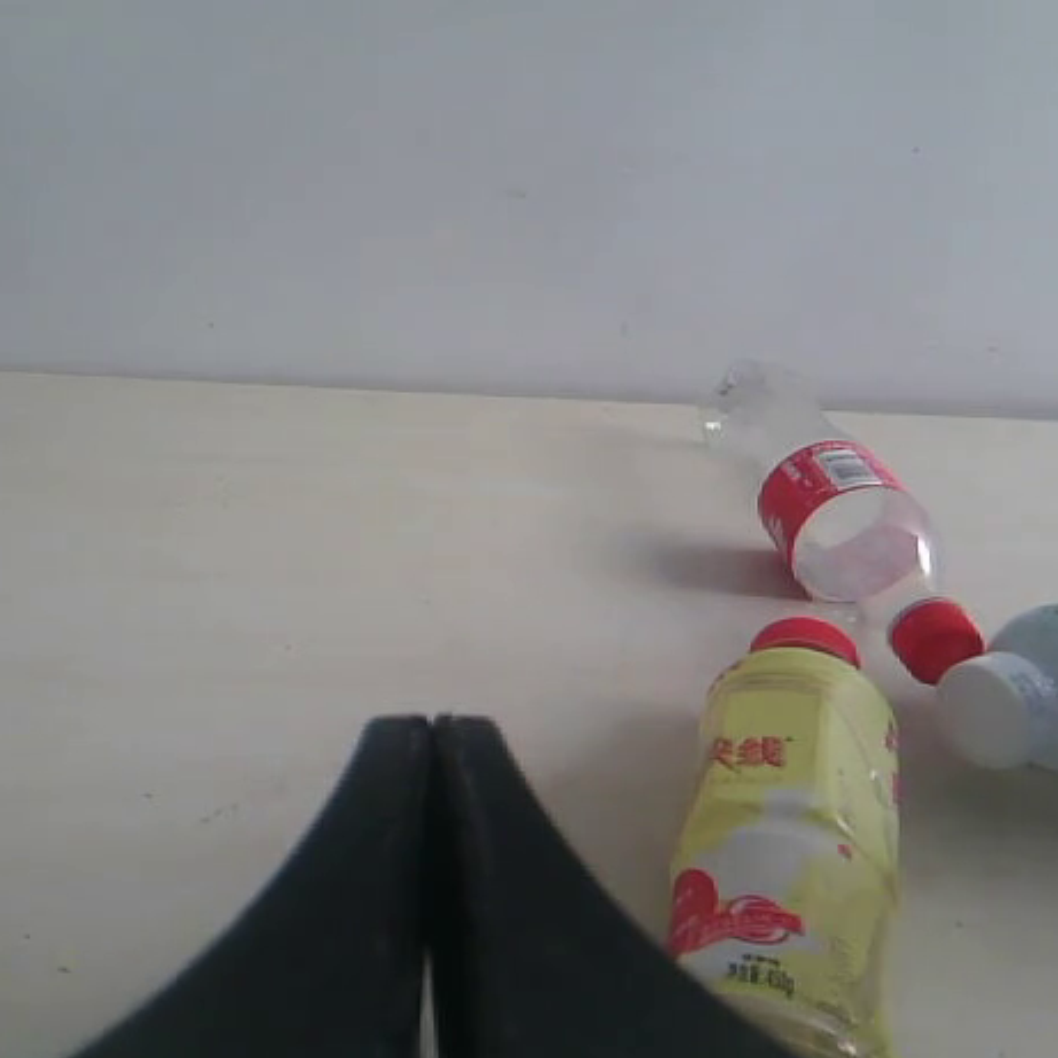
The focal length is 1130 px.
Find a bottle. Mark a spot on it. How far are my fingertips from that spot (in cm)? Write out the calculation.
Where the fingertips would meet: at (445, 801), depth ≈ 12.0 cm
Bottle: at (788, 843), depth ≈ 31.1 cm
Forward = object depth − fingertip depth = 31.1 − 12.0 = 19.1 cm
Right of the fingertips ≈ 9.6 cm
Down from the fingertips ≈ 6.2 cm
Distance = √(forward² + right² + down²) = √(19.1² + 9.6² + 6.2²) = 22.3 cm
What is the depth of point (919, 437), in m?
0.710
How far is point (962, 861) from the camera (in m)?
0.396
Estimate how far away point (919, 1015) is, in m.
0.339
